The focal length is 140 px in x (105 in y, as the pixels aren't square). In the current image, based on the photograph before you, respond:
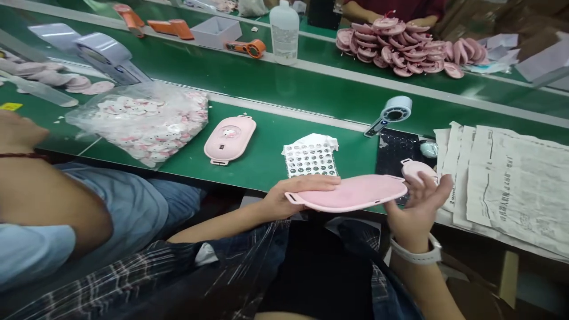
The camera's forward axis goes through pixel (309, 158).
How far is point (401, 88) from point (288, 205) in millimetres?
771

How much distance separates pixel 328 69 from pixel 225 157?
645mm

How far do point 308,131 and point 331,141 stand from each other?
9.1cm

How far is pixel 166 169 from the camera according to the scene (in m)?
0.33

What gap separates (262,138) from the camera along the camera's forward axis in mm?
387

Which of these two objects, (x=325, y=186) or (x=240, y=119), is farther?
(x=240, y=119)

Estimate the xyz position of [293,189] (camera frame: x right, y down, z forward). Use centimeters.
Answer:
(-2.2, 5.6, 18.8)

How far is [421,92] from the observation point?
1.982ft

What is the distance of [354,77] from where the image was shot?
0.61 meters

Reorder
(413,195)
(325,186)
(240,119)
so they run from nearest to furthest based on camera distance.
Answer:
(325,186) < (413,195) < (240,119)

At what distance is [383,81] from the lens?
616 mm

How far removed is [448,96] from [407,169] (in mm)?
604

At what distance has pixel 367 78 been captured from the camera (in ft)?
2.03

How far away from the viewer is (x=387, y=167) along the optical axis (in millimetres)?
385

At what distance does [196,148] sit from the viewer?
358 millimetres

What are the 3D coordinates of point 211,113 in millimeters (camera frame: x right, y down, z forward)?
(-287, -172, 404)

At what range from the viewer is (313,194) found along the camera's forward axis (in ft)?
0.58

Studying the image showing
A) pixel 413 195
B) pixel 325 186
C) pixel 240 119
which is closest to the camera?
pixel 325 186

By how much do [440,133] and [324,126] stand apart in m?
0.37

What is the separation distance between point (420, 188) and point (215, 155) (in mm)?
444

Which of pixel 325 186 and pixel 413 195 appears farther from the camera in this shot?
pixel 413 195

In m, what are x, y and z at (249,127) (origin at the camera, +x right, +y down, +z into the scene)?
(-0.158, -0.110, 0.370)
